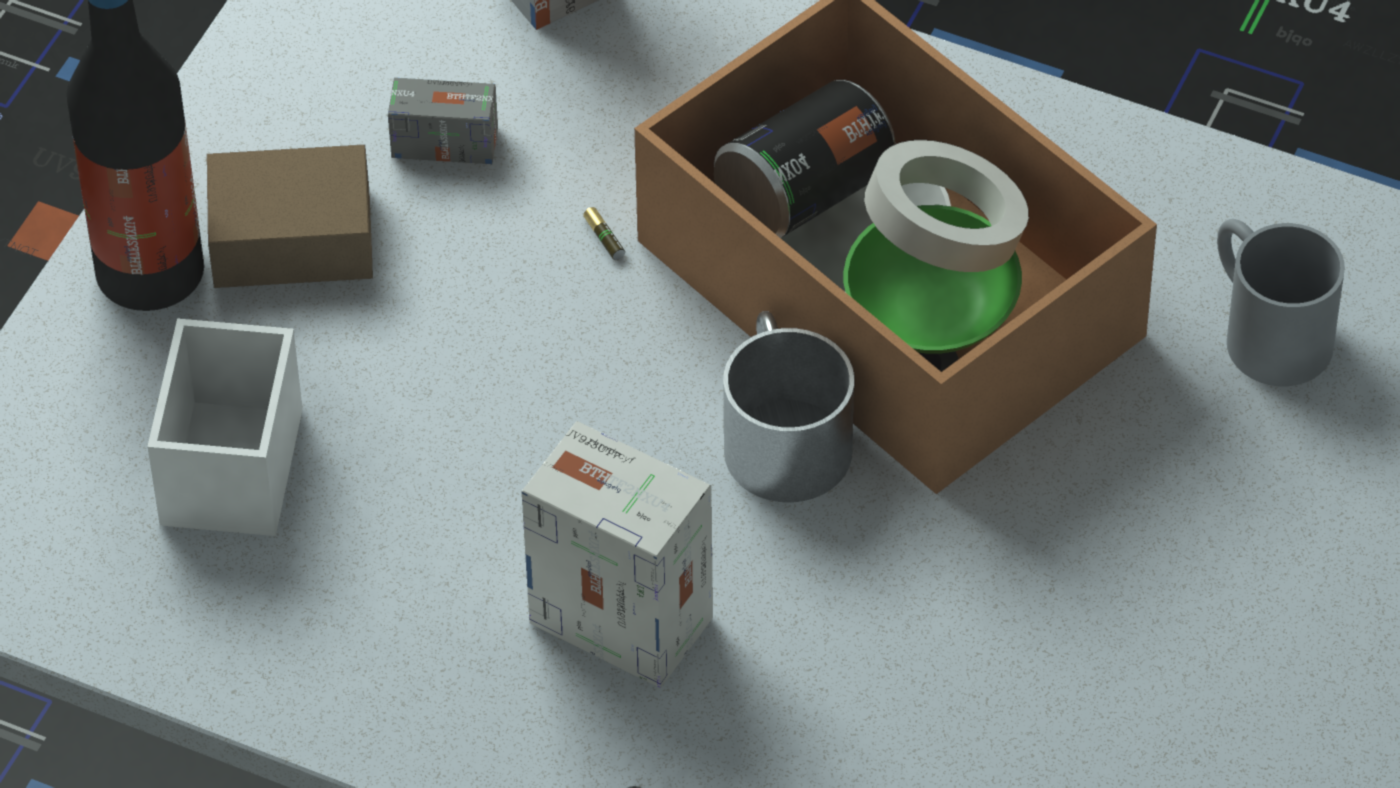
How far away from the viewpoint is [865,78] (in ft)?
11.903

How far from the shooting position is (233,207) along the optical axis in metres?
3.552

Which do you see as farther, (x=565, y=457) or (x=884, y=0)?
(x=884, y=0)

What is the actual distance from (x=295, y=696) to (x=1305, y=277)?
2.456 ft

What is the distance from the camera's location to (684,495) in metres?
3.276

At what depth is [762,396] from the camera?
349.3 cm

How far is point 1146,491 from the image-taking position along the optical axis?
3.457m

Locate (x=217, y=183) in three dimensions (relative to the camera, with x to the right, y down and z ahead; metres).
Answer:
(-0.333, -0.145, 3.566)

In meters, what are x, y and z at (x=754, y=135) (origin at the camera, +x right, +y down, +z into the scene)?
(0.037, -0.176, 3.504)

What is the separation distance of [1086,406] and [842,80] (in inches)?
11.11

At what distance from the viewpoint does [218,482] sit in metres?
3.401

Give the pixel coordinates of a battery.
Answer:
(604, 233)

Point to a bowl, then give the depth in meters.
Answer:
[929,290], 3.508 meters

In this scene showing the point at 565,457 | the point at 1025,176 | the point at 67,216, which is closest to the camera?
the point at 565,457

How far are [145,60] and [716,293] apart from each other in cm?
43.1

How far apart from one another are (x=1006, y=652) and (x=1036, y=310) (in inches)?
8.91

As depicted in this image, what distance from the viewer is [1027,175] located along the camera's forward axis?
3.528 meters

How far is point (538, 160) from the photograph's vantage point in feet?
11.948

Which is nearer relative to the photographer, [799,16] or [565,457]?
[565,457]
